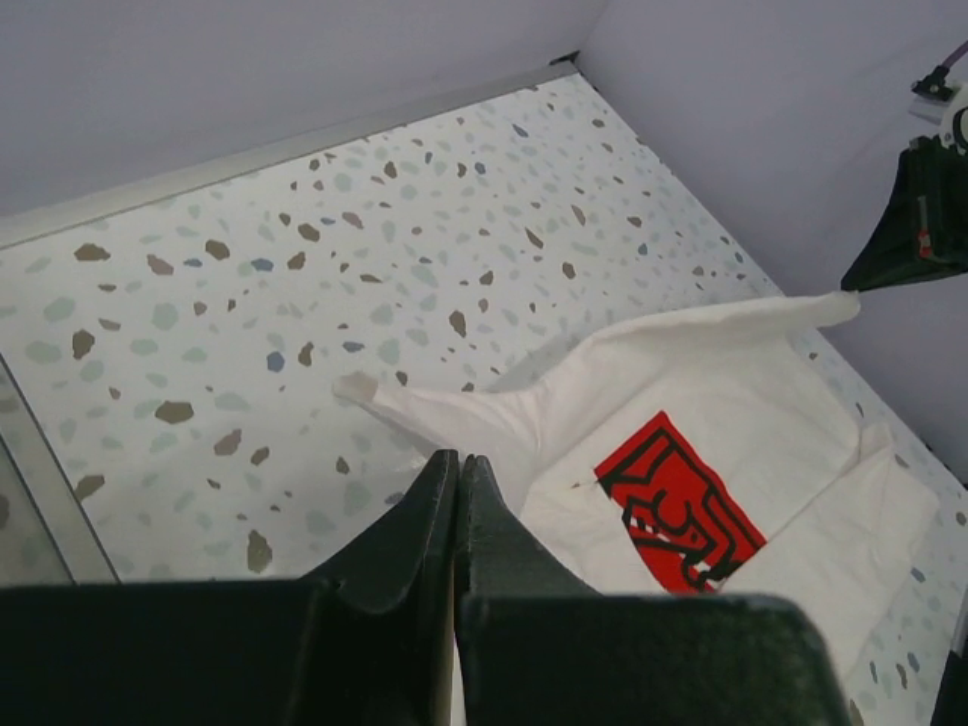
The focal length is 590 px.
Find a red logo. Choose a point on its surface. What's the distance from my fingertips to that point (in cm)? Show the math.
Where the fingertips would meet: at (461, 465), depth ≈ 14.8 cm
Red logo: at (690, 533), depth ≈ 48.1 cm
Ahead = object depth - fingertip depth = 48.1 - 14.8 = 33.3 cm
Right of the fingertips ≈ 16.9 cm
Down from the fingertips ≈ 11.1 cm
Straight-line distance = √(ahead² + right² + down²) = √(33.3² + 16.9² + 11.1²) = 39.0 cm
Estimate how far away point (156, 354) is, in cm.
37.8
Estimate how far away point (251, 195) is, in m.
0.464
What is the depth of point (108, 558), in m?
0.318
